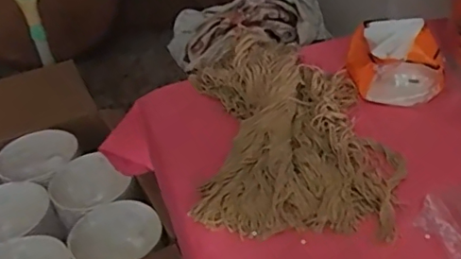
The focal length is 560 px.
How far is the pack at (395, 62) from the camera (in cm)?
77.0
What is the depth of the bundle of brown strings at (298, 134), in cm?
69.0
